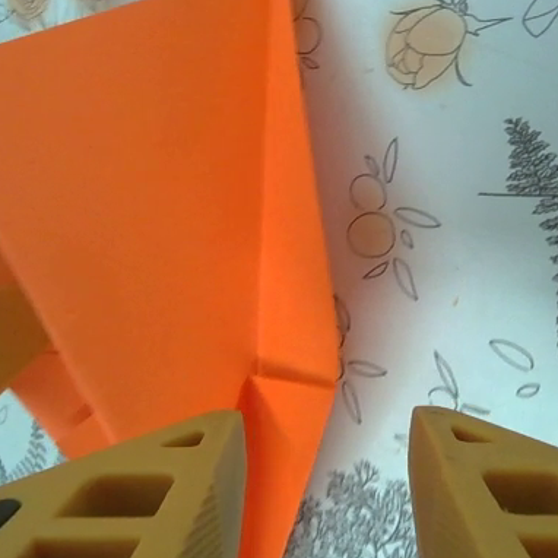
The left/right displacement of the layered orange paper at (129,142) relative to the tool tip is 4.6 centimetres left.
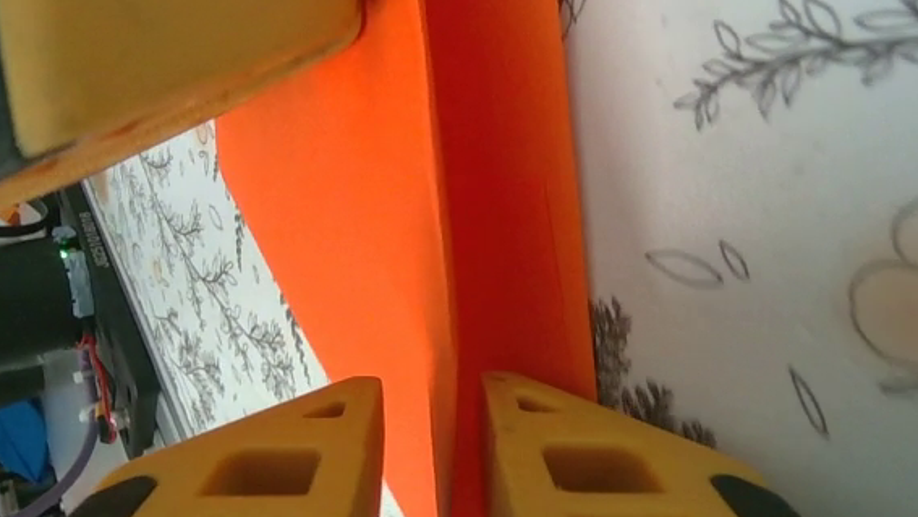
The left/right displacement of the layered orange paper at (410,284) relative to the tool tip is 0.3 centimetres left.
